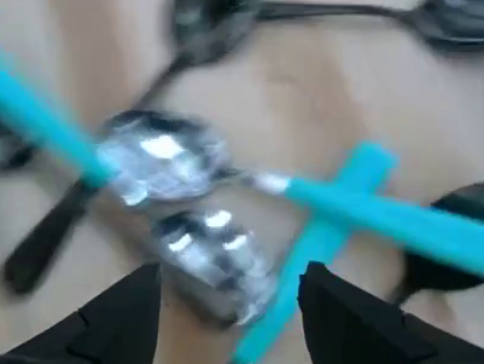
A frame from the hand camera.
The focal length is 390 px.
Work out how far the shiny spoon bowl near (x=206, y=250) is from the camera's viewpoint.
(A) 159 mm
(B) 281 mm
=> (A)
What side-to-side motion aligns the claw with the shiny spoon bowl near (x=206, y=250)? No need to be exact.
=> left: 5 mm
